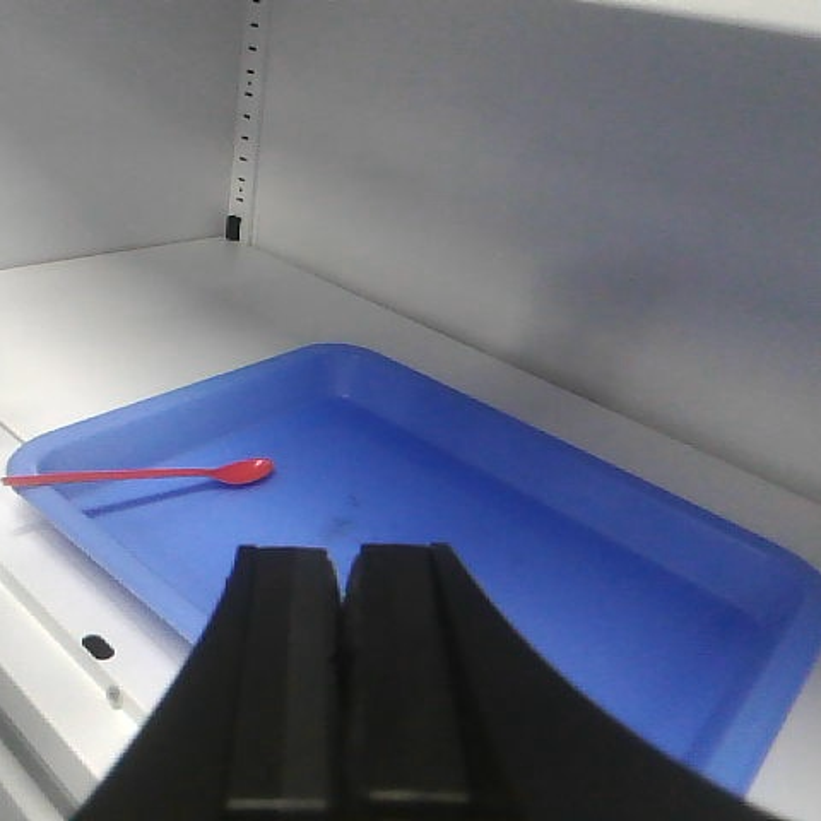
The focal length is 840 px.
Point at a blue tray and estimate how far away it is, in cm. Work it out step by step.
Position in the image: (686, 623)
Endpoints: (53, 432), (820, 645)
Apparent span = sqrt((820 - 53)^2 + (645 - 432)^2) = 796 px
Real span ≈ 36.1 cm
Depth = focal length * real span / apparent span = 840 * 36.1 / 796 = 38.1 cm
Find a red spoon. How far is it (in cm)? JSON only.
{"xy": [245, 471], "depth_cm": 45.2}
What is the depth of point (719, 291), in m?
0.547
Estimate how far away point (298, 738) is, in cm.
7.8
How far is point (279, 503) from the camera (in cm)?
44.2
